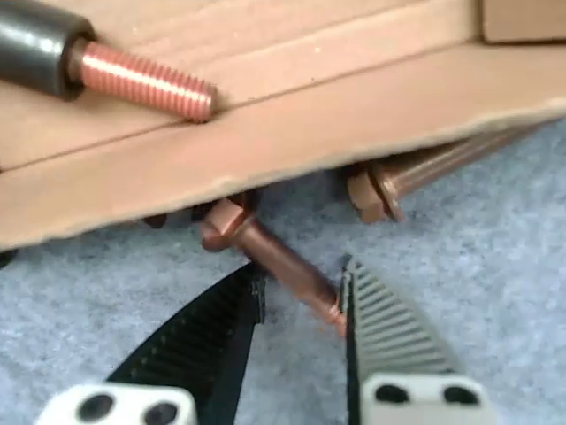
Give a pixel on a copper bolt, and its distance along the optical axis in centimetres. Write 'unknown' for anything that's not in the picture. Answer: (285, 262), 11 cm
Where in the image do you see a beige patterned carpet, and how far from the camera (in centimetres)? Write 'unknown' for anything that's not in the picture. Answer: unknown
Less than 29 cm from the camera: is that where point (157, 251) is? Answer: yes
